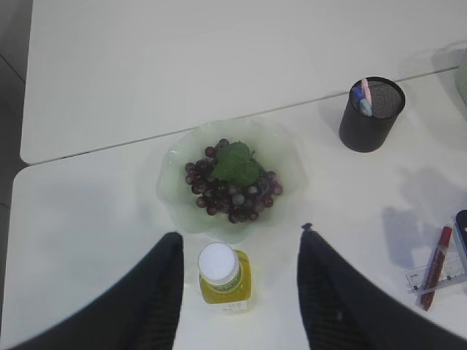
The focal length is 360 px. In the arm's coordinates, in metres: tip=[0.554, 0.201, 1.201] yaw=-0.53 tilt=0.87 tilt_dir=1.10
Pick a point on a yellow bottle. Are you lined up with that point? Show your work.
Yellow bottle: pixel (225, 275)
Spot straight below the gripper: (259, 336)
Error right in the picture ≈ -0.029 m
Error up in the picture ≈ 0.042 m
Picture right, in the arm's axes = (cos(yaw), sin(yaw)) = (cos(-0.53), sin(-0.53)) = (0.863, -0.506)
Picture up, in the arm's axes = (-sin(yaw), cos(yaw)) = (0.506, 0.863)
Move = error right × picture right + error up × picture up = -0.029 × (0.863, -0.506) + 0.042 × (0.506, 0.863) = (-0.004, 0.051) m
Goal = tip + move = (0.554, 0.201) + (-0.004, 0.051) = (0.550, 0.252) m
Length of the move = √((-0.004)² + 0.051²) = 0.051 m
Lined up (within 0.02 m)? 0.051 ≥ 0.02, so no
